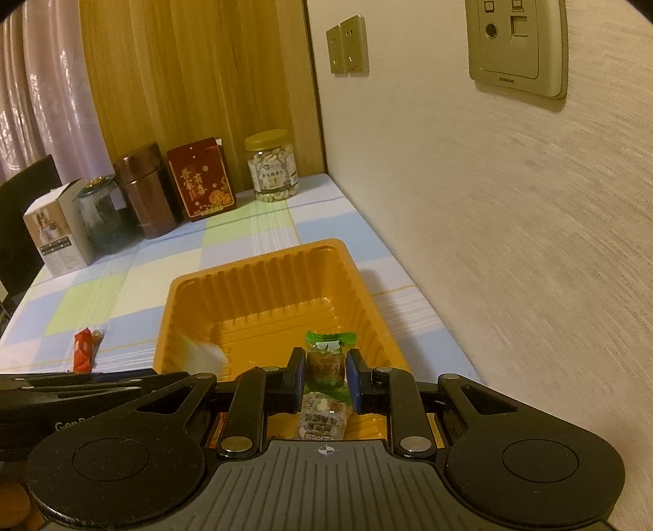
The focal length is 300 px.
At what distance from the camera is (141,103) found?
497mm

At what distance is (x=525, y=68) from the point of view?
116mm

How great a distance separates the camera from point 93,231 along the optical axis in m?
0.531

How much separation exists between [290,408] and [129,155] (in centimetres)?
63.2

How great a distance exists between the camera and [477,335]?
10.46 inches

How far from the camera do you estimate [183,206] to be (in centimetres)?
62.9

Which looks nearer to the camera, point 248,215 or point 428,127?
point 428,127

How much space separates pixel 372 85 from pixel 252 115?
1.187ft

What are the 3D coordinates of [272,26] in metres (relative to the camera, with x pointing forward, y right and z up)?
(0.473, -0.114, 0.547)

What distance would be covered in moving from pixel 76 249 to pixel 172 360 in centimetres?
50.9

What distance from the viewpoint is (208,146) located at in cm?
52.6

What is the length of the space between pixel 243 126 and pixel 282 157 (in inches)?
5.48

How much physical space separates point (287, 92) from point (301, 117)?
0.231 ft

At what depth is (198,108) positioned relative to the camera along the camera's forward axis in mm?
547

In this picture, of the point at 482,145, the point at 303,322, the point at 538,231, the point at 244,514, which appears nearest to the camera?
the point at 244,514

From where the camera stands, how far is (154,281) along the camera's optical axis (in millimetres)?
469

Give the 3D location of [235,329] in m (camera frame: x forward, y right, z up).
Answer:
(0.356, -0.108, -0.057)

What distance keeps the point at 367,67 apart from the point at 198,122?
42.1 cm

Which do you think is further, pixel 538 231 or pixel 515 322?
pixel 515 322

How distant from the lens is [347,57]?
36.5cm

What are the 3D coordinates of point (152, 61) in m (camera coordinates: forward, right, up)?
(0.445, -0.371, 0.475)

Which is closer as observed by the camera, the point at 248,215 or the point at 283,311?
the point at 283,311

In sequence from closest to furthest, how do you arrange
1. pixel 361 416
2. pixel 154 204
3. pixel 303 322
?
1. pixel 361 416
2. pixel 303 322
3. pixel 154 204
